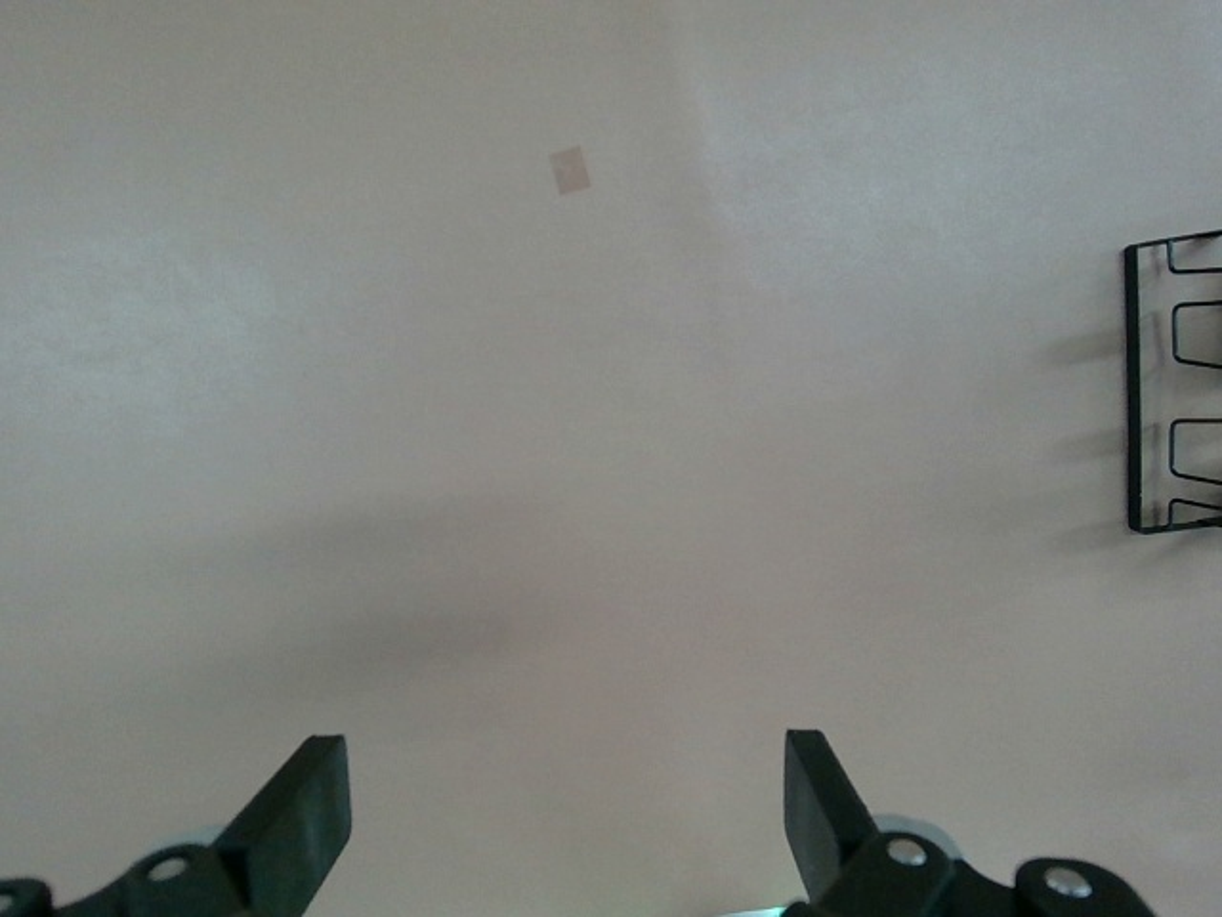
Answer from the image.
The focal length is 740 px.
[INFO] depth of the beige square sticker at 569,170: 21.2 inches
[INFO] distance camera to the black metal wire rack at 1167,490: 23.0 inches
